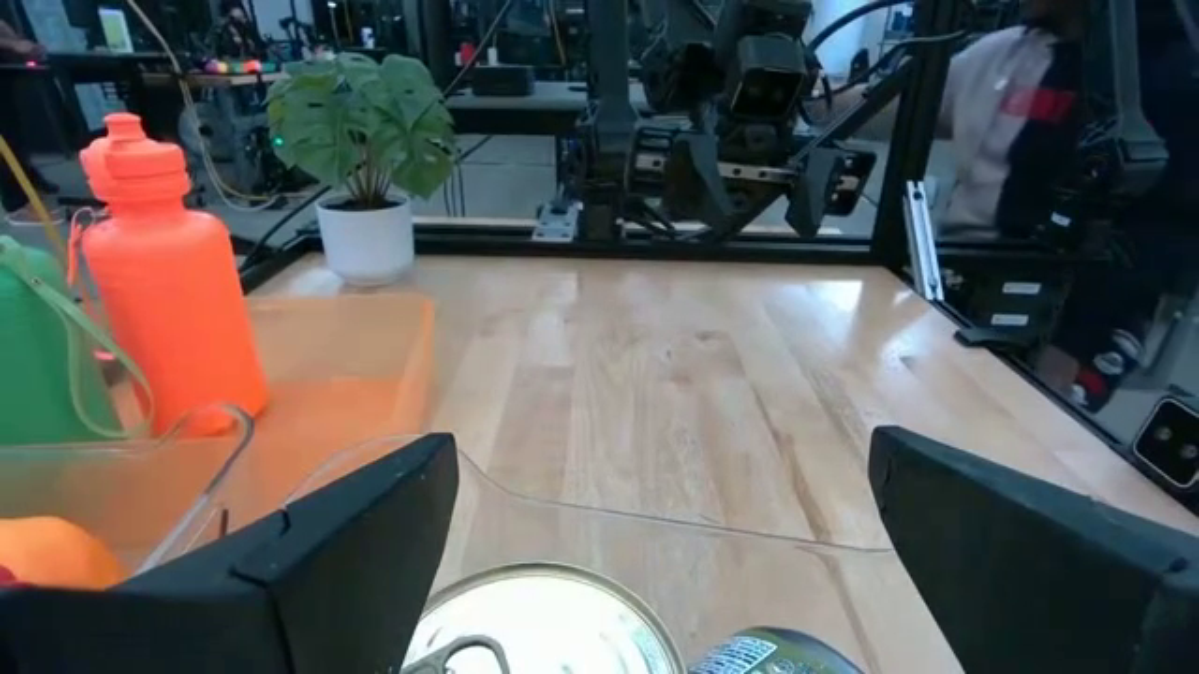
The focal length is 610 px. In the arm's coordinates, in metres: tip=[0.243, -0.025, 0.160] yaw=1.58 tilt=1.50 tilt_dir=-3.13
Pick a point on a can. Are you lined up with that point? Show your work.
Can: pixel (489, 611)
Spot straight below the gripper: below the picture
Offset right in the picture ~ -0.059 m
Offset up in the picture ~ 0.116 m
Picture right, in the arm's axes = (cos(yaw), sin(yaw)) = (cos(1.58), sin(1.58)) = (-0.009, 1.000)
Picture up, in the arm's axes = (-sin(yaw), cos(yaw)) = (-1.000, -0.009)
Move = offset right * picture right + offset up * picture up = -0.059 * (-0.009, 1.000) + 0.116 * (-1.000, -0.009) = (-0.115, -0.060) m
New position = tip + move = (0.243, -0.025) + (-0.115, -0.060) = (0.128, -0.085) m
Length of the move = sqrt((-0.115)**2 + (-0.060)**2) = 0.130 m
Lined up (within 0.02 m)? 0.130 >= 0.02, so no
